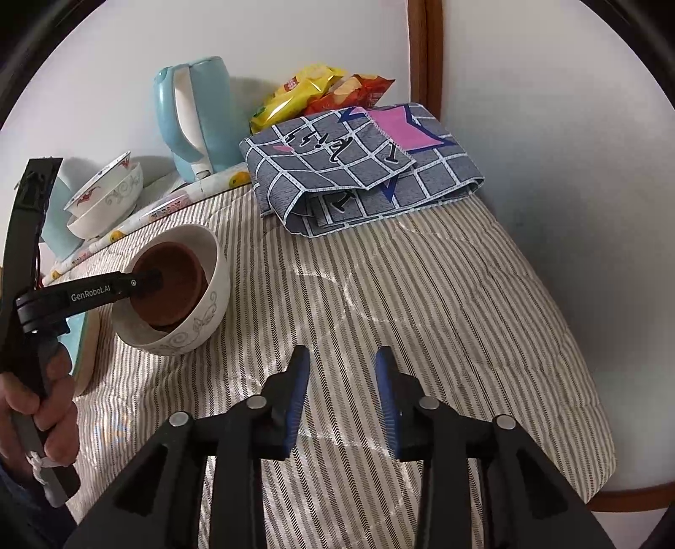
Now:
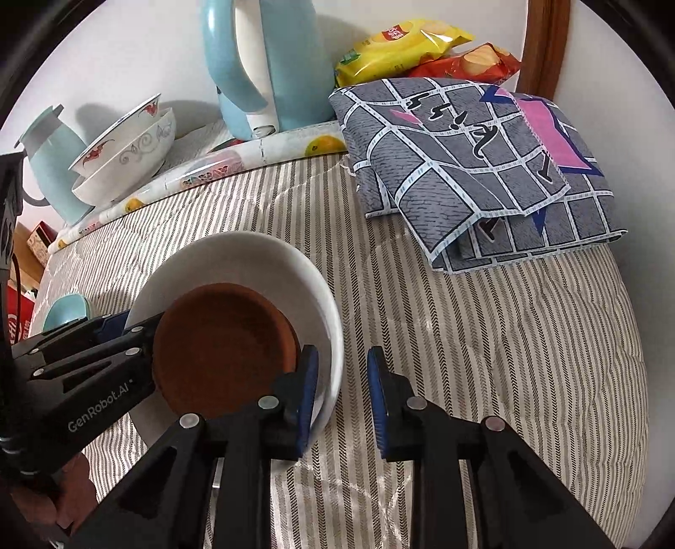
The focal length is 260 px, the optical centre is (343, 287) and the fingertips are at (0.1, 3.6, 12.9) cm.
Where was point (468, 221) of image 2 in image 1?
[297, 196]
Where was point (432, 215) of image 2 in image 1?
[281, 200]
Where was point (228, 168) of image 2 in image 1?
[181, 202]
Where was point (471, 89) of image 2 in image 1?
[331, 116]
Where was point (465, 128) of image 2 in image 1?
[326, 144]
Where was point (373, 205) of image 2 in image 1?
[264, 208]
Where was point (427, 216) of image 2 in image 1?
[279, 201]
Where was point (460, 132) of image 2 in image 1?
[321, 148]
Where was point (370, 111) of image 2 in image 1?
[257, 150]
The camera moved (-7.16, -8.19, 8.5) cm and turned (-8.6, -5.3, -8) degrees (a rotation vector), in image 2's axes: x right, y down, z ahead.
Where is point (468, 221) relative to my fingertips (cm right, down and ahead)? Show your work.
Same point in image 1: (297, 196)
Lens distortion: too large to triangulate
Depth ≈ 12.0 cm
Right of the camera ≈ 6.4 cm
Down from the camera ≈ -3.4 cm
Offset = (right, down, depth) - fingertips = (6.4, -3.4, 12.0) - (0.1, 3.6, 12.9) = (6.3, -7.0, -0.9) cm
Between the fingers? no
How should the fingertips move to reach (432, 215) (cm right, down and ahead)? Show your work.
Same point in image 1: (281, 200)
Lens distortion: too large to triangulate
Depth ≈ 13.2 cm
Right of the camera ≈ 4.8 cm
Down from the camera ≈ -3.9 cm
Offset = (right, down, depth) - fingertips = (4.8, -3.9, 13.2) - (0.1, 3.6, 12.9) = (4.7, -7.5, 0.3) cm
Between the fingers? no
